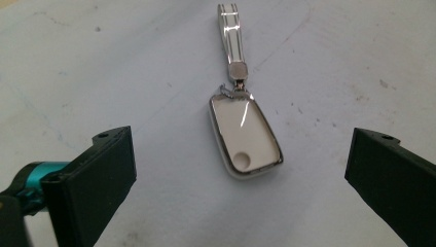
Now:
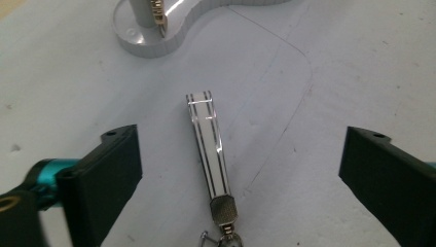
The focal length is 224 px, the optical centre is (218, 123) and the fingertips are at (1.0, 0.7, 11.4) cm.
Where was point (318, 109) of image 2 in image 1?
[313, 30]
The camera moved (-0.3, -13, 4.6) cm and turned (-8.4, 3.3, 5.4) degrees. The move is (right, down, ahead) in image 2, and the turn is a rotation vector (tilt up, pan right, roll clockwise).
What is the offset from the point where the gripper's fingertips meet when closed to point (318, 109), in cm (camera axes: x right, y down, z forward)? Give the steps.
Same point in image 1: (313, 30)
Lens distortion: small
With the camera's turn undone = (313, 30) rotated by (8.4, -3.3, -5.4) degrees = (294, -17)
Parallax in y = -17 - 109 = -126 px
Pixels from centre = -17 - 123 = -140 px
Depth = (focal length · move down - pixels from centre · move ahead) / parallax = (224 · (-13) - (-140) · 4.6) / (-126) = (-2912 - (-644)) / (-126) = -2268 / (-126) = 18.0 cm
Right of the camera = (x - centre x) · depth / focal length = (318 - 218) · 18.0 / 224 = 8.0 cm
Down from the camera = (y - centre y) · depth / focal length = (109 - 123) · 18.0 / 224 = -1.1 cm
From the fingertips = (right, down, depth) - fingertips = (8.0, -1.1, 18.0) - (1.0, 0.7, 11.4) = (7.0, -1.8, 6.6) cm
Is that point where the fingertips would close? no
